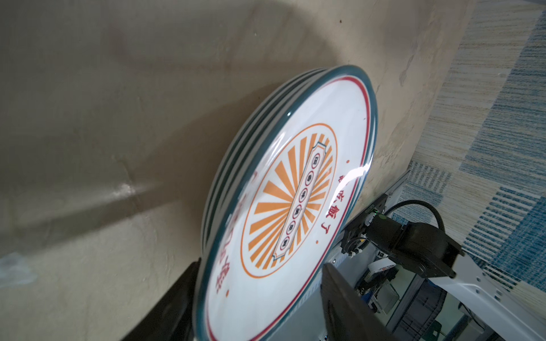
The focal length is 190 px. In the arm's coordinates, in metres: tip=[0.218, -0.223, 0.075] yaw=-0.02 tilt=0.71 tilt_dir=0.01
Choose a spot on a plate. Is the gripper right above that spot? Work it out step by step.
Plate: at (291, 195)
Going straight down, the gripper lands at: (236, 241)
Gap right in the picture ~ 0.056 m
Gap up in the picture ~ 0.002 m
Picture right, in the arm's axes = (cos(yaw), sin(yaw)) = (cos(-0.02), sin(-0.02)) = (1.000, -0.020)
Picture up, in the arm's axes = (-sin(yaw), cos(yaw)) = (0.020, 1.000)
Move = gap right * picture right + gap up * picture up = 0.056 * (1.000, -0.020) + 0.002 * (0.020, 1.000) = (0.056, 0.001) m
New position = tip + move = (0.218, -0.223) + (0.056, 0.001) = (0.274, -0.222) m
Length of the move = sqrt(0.056**2 + 0.001**2) = 0.056 m
Lined up (within 0.02 m)? 0.056 >= 0.02, so no
